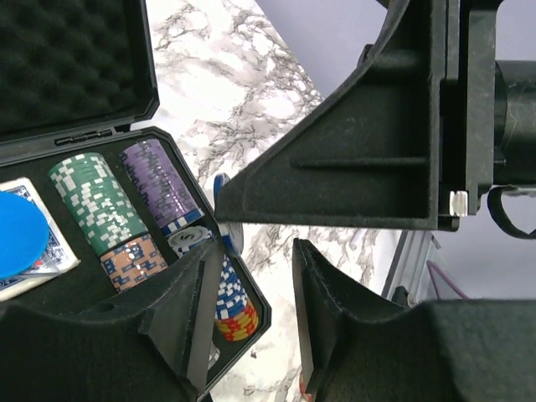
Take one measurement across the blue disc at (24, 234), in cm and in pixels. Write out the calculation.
True size ≈ 4.1 cm
Edge pixels: (24, 198), (24, 270)
Size in pixels = 270 - 198 = 72 px
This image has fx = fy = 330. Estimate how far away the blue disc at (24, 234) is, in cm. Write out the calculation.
Distance from the camera = focal length × true size / size in pixels = 330 × 4.1 / 72 = 18.8 cm
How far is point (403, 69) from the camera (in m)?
0.12
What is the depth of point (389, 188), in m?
0.13
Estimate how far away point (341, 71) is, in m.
0.61
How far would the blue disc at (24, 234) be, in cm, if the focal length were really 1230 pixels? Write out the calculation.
Distance from the camera = focal length × true size / size in pixels = 1230 × 4.1 / 72 = 70.0 cm
